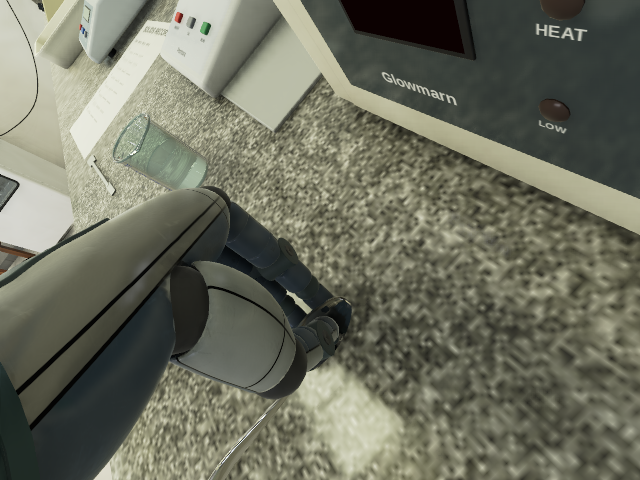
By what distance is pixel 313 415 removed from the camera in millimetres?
184

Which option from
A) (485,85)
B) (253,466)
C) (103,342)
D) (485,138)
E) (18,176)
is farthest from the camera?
(18,176)

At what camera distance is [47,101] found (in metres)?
3.007

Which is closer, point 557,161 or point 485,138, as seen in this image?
point 557,161

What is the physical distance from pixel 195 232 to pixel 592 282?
16.3cm

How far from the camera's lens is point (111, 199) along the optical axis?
44.9 centimetres

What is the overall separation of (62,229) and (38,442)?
3.629 metres

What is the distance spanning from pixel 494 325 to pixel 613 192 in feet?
0.238

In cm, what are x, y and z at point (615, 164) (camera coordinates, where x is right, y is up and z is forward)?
(9.6, 2.5, 10.5)

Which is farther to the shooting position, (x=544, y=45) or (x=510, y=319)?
(x=510, y=319)

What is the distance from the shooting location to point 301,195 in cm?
25.5

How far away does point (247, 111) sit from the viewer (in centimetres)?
33.5

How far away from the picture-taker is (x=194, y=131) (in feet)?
1.287

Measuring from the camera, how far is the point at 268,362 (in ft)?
0.308

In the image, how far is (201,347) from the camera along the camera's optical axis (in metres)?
0.079

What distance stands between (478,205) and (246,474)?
20.7 centimetres

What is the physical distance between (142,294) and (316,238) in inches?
6.63

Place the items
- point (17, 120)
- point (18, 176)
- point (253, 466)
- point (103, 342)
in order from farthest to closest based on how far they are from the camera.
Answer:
point (17, 120) → point (18, 176) → point (253, 466) → point (103, 342)

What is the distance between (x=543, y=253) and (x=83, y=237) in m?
0.180

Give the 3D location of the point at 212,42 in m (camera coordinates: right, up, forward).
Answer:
(-0.120, 0.220, 0.358)

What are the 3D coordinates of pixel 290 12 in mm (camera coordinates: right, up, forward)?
(-17, 132, 187)

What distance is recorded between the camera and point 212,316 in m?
0.079
